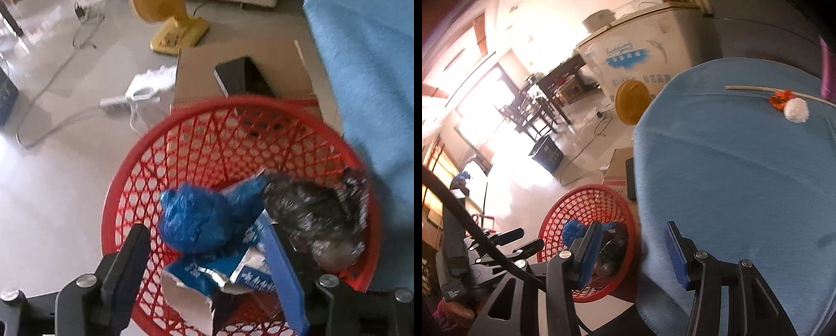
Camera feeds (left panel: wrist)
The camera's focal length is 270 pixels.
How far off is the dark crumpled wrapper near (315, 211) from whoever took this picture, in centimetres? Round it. ~19cm
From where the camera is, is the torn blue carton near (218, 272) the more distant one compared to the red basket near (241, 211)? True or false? False
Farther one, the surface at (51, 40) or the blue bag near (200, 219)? The surface at (51, 40)
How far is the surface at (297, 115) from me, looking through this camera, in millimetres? ~238mm
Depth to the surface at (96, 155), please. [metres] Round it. ~0.93m
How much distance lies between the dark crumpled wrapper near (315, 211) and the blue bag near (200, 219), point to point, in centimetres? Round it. ~10cm
